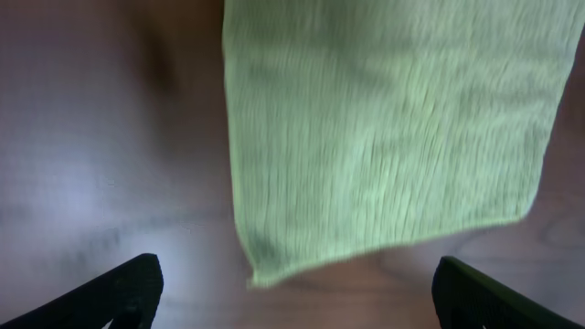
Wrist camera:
Quick one: fingertip distance to the cloth @ x=395, y=94? Tell me briefly.
The Euclidean distance from the gripper fingertips to the cloth @ x=395, y=94 is 15.3 centimeters.
